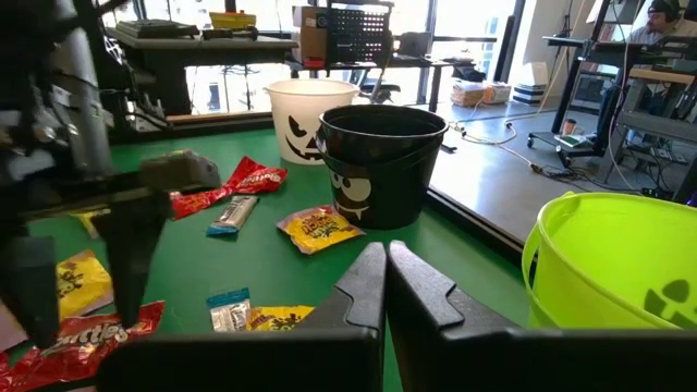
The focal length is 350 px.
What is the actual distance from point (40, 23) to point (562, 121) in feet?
13.91

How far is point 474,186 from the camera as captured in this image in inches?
104.47

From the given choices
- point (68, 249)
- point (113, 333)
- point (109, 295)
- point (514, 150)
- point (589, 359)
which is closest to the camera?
point (589, 359)

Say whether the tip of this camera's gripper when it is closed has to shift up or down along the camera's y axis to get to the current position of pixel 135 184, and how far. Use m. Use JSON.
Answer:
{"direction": "up", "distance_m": 0.027}

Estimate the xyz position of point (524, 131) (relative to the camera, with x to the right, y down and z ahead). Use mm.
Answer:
(1898, -749, 3973)

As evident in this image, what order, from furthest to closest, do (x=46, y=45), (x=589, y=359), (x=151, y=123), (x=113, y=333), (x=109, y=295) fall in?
(x=151, y=123), (x=109, y=295), (x=113, y=333), (x=46, y=45), (x=589, y=359)

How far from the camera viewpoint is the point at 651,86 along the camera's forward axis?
8.683 feet

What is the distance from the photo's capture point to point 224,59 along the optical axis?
1193mm

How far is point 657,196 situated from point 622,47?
1165mm

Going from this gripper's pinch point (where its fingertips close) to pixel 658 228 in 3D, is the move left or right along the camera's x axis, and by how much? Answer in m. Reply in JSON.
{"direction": "right", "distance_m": 0.200}

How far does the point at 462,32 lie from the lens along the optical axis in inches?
171.04

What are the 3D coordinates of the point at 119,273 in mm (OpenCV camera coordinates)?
(-144, 46, 214)

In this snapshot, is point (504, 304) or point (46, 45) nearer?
point (46, 45)

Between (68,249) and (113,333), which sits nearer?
(113,333)

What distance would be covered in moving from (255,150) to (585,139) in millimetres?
3419

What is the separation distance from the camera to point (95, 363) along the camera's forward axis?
224 millimetres

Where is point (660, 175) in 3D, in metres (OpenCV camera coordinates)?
(2.343, -0.169, 2.698)

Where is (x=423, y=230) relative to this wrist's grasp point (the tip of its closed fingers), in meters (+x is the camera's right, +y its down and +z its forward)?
(0.069, 0.020, 0.308)

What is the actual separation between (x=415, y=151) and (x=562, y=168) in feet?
10.51

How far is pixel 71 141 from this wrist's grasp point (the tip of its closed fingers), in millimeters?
200

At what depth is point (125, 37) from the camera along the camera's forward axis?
3.580 ft

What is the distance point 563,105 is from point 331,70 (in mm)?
2555

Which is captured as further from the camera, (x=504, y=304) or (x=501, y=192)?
(x=501, y=192)

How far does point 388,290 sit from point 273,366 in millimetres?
55

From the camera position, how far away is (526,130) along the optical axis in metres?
4.02

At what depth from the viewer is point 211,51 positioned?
116.5cm

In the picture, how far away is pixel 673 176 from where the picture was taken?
104.58 inches
